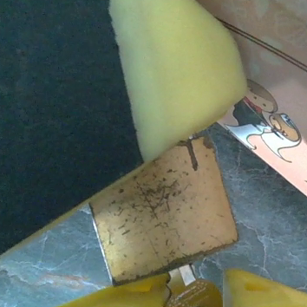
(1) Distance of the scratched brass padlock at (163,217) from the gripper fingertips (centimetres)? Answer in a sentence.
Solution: From the end effector fingertips to the scratched brass padlock at (163,217) it is 3.3 centimetres.
